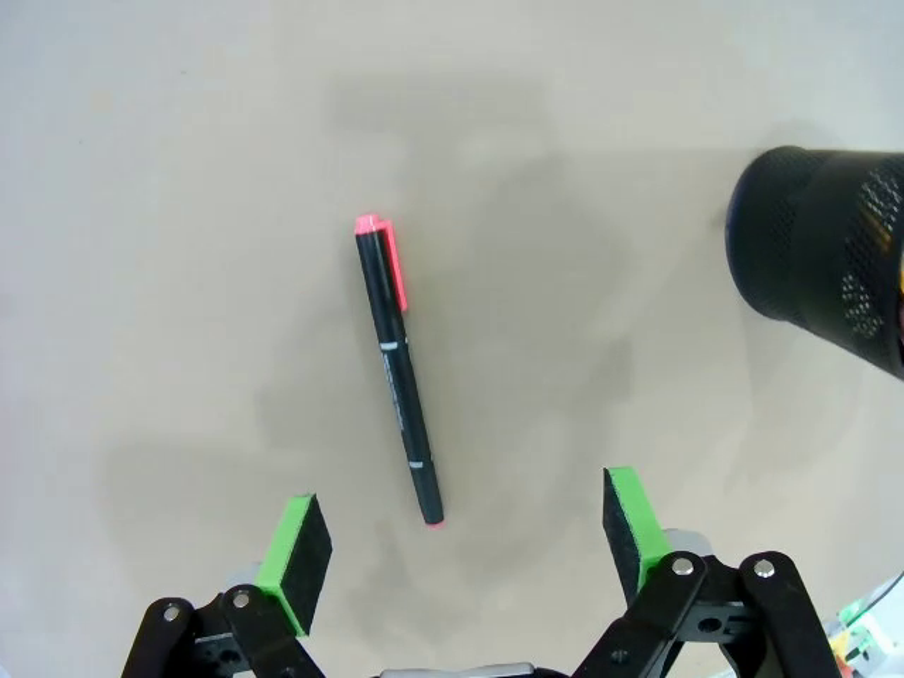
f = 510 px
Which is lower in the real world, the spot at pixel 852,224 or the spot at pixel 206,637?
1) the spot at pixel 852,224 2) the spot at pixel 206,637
1)
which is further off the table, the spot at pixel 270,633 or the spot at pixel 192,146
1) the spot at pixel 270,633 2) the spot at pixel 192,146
1)
